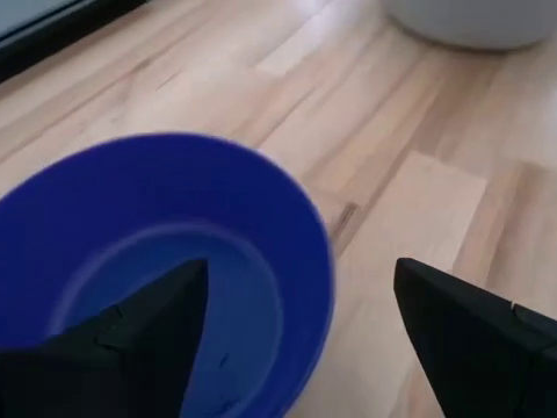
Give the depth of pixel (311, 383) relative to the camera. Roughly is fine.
0.14m
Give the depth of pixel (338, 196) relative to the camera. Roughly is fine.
0.19m
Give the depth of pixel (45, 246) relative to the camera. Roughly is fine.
0.14m
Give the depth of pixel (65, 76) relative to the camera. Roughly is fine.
0.25m
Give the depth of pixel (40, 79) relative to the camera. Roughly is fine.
0.25m
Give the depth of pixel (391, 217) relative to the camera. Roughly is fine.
0.18m
